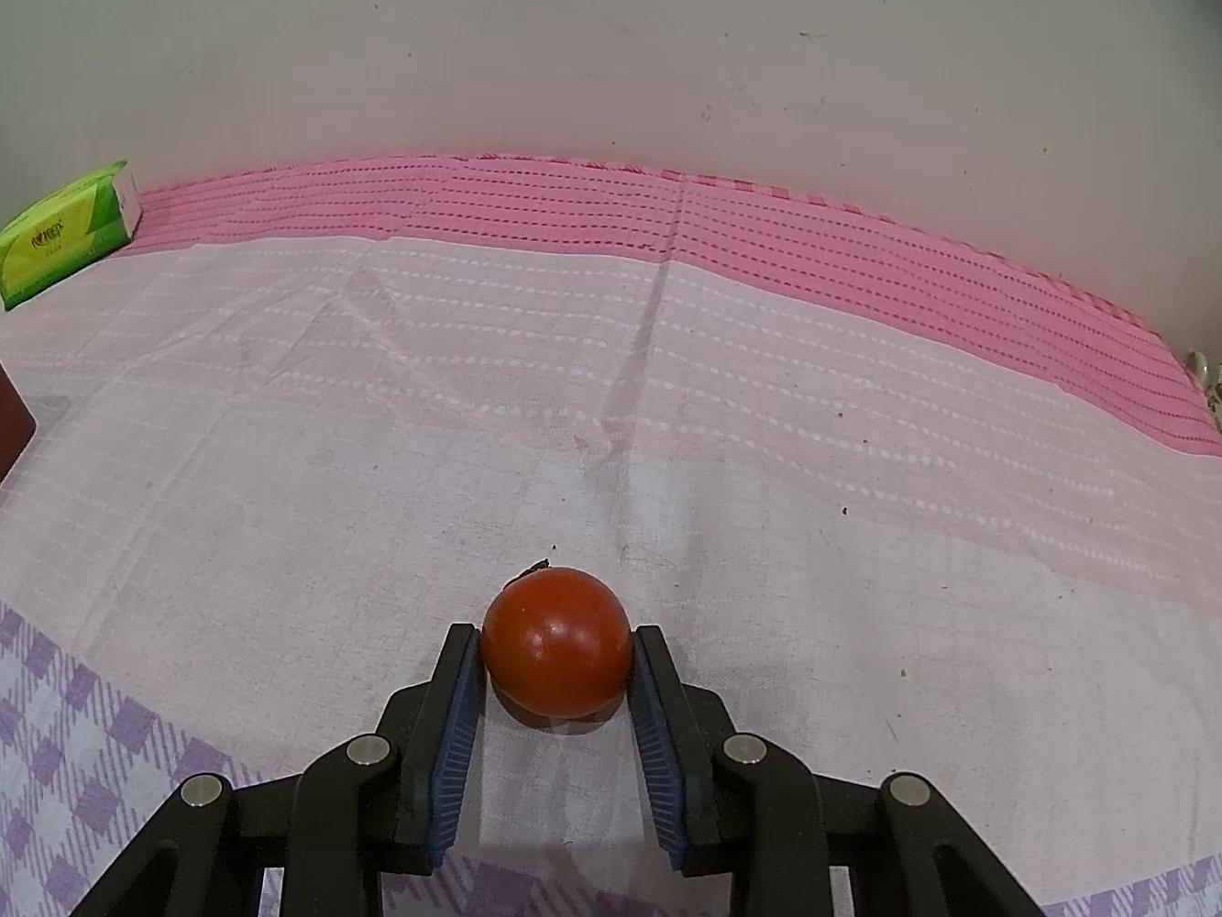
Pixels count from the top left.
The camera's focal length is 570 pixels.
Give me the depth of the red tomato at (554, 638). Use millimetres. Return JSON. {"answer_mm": 102}
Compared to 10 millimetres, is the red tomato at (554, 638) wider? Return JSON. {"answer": true}
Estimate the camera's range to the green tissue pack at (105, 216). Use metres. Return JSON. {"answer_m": 0.293}
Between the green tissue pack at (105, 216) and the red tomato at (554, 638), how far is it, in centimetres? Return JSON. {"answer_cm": 46.5}
